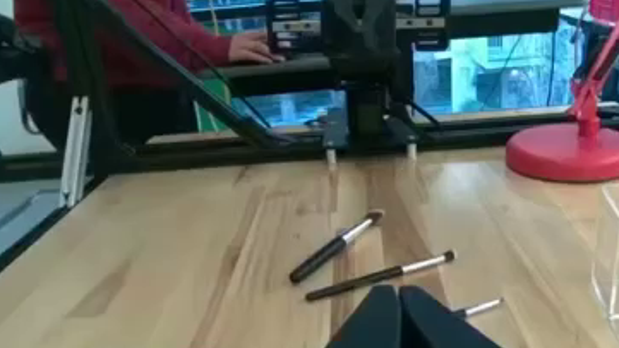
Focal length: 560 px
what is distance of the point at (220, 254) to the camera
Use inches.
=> The range from the camera to the point at (220, 254) is 20.5 in.
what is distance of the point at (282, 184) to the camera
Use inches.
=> The range from the camera to the point at (282, 184) is 26.6 in.
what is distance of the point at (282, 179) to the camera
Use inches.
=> The range from the camera to the point at (282, 179) is 27.3 in.
